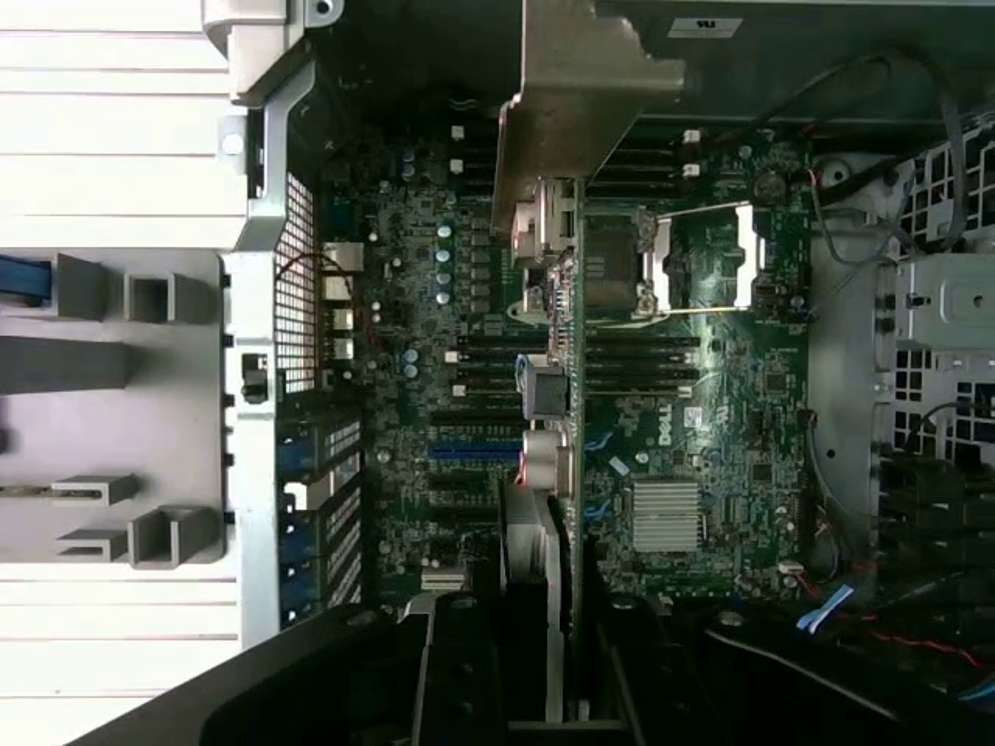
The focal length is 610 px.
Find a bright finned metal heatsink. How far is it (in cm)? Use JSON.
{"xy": [664, 505], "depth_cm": 38.9}
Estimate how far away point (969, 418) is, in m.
0.340
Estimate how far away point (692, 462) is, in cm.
39.2
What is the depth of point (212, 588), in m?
0.411
